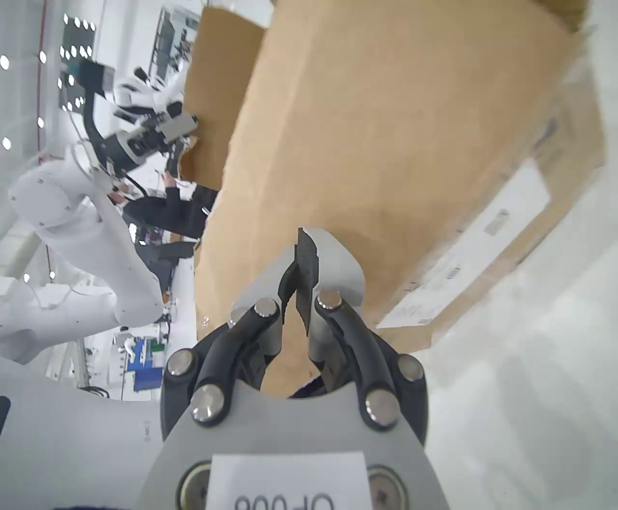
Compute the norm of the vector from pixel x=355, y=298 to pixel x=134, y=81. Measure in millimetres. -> About 2342 millimetres
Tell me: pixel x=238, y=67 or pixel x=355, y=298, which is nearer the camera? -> Pixel x=355, y=298
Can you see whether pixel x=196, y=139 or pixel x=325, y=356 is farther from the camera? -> Pixel x=196, y=139
